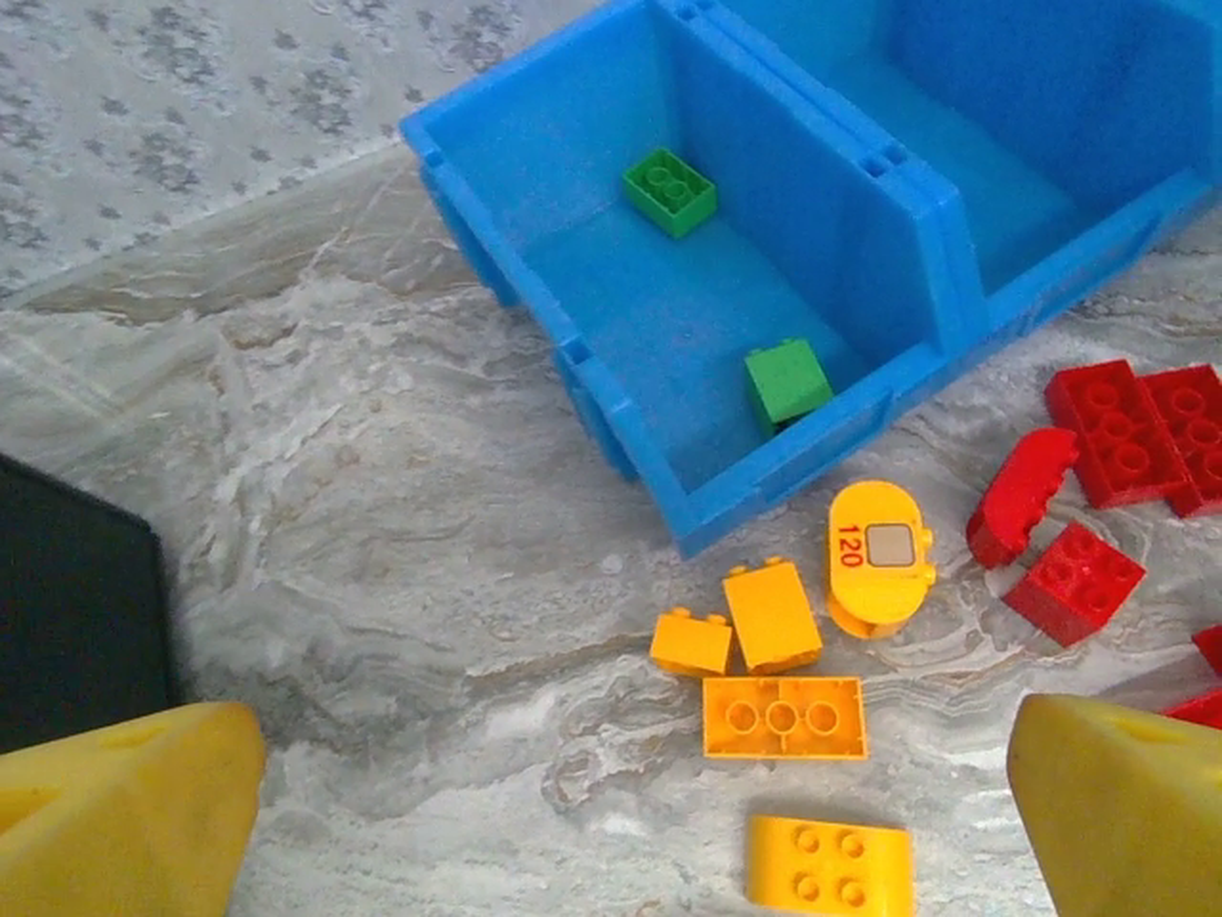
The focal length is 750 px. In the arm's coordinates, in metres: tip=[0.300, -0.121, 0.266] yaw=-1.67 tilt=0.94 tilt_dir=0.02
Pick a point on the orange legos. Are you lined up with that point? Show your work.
Orange legos: at (783, 717)
Spot straight below the gripper: (727, 822)
Offset right in the picture ≈ 0.026 m
Offset up in the picture ≈ 0.039 m
Picture right, in the arm's axes = (cos(yaw), sin(yaw)) = (cos(-1.67), sin(-1.67)) = (-0.099, -0.995)
Picture up, in the arm's axes = (-sin(yaw), cos(yaw)) = (0.995, -0.099)
Move = offset right × picture right + offset up × picture up = 0.026 × (-0.099, -0.995) + 0.039 × (0.995, -0.099) = (0.036, -0.030) m
New position = tip + move = (0.300, -0.121) + (0.036, -0.030) = (0.336, -0.151) m
Distance to move = √(0.036² + (-0.030)²) = 0.047 m
Lined up (within 0.02 m)? 0.047 ≥ 0.02, so no
